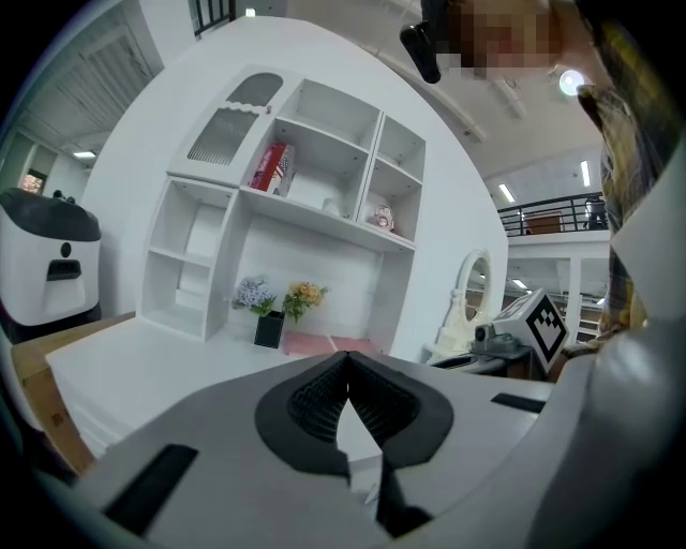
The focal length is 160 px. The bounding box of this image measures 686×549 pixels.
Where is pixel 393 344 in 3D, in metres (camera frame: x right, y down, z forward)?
(0.213, 0.306, 0.640)

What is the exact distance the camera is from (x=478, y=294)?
1258 millimetres

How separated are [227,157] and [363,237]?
58.6cm

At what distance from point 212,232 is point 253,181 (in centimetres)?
31.1

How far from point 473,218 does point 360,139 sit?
1195 mm

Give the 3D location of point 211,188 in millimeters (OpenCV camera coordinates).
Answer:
(-421, -271, 396)

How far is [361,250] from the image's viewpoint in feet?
2.715

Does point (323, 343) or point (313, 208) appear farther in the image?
point (323, 343)

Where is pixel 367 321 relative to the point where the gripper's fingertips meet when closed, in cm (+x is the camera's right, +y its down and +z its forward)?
(11.8, 20.7, 74.1)

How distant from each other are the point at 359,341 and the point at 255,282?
58.4 centimetres

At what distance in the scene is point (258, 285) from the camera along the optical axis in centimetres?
40.4

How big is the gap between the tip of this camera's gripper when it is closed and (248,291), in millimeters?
407

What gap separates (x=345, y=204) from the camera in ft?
2.206

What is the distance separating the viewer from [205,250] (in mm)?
586

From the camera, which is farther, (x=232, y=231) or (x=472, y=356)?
(x=232, y=231)

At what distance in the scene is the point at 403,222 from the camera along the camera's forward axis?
734 millimetres

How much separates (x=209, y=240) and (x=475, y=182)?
7.108 feet

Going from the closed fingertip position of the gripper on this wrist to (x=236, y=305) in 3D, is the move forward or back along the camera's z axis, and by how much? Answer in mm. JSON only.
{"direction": "forward", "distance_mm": 330}

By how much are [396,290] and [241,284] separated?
1.983ft

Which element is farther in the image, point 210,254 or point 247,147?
point 210,254

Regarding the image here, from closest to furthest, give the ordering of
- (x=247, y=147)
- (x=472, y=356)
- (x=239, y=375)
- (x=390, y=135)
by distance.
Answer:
(x=472, y=356) → (x=239, y=375) → (x=247, y=147) → (x=390, y=135)

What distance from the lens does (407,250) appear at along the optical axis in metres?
0.669

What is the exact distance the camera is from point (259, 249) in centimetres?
67.2

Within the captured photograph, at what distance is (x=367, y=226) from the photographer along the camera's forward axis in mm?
567

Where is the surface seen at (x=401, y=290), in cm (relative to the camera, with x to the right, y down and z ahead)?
(24.9, 7.3, 67.5)

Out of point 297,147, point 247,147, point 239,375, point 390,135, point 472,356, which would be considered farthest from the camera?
point 390,135

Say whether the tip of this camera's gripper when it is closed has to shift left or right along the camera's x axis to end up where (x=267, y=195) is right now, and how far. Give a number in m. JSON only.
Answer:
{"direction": "left", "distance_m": 0.246}
